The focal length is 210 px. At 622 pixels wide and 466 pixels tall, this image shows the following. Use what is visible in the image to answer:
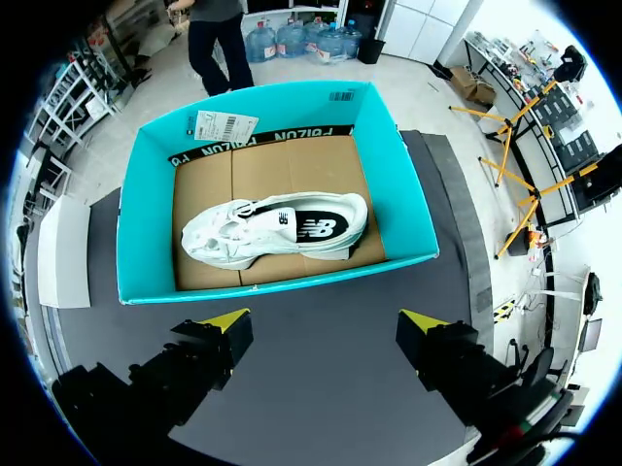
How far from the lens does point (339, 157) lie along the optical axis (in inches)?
14.90

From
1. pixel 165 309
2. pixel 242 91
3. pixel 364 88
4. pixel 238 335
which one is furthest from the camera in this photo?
pixel 165 309

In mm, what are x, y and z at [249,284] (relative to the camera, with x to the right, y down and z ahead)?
(-127, 76, 317)

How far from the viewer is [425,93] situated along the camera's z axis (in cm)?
154.9

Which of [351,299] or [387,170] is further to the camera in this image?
[351,299]

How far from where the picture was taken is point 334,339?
1.049 feet

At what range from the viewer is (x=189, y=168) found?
341 millimetres

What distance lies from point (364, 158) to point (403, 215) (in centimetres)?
15.2

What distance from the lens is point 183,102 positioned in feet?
4.116

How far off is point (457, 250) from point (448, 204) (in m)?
0.106

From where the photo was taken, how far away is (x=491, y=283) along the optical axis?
1.232ft

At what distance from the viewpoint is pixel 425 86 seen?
1583 millimetres

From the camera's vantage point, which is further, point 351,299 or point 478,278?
point 478,278

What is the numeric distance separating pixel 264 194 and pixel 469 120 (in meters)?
2.429

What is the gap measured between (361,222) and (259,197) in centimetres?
20.1

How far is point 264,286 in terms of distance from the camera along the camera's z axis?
179mm

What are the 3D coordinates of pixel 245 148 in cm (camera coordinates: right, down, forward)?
(-16.3, -18.5, 36.4)
